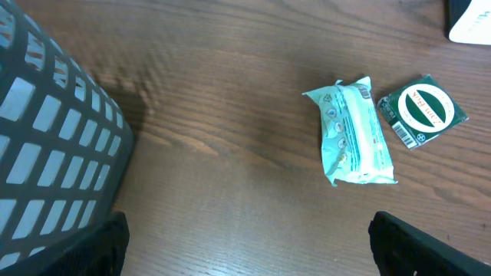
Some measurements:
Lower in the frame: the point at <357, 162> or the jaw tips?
the jaw tips
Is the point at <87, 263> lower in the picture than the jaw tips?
yes
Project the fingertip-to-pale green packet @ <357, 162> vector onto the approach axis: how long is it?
141 mm
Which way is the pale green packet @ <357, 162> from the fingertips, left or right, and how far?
109 mm to the right
